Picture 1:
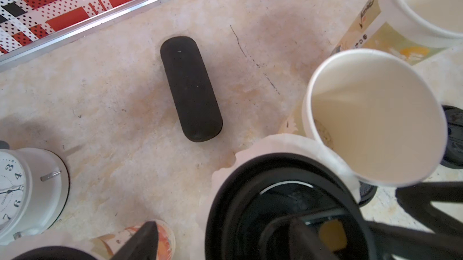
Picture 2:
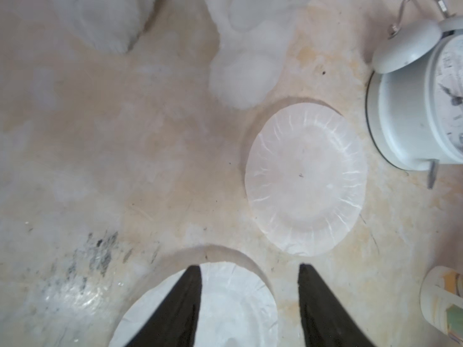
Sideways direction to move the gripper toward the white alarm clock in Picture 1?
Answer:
Left.
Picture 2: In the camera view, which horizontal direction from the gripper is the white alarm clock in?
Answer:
Right.
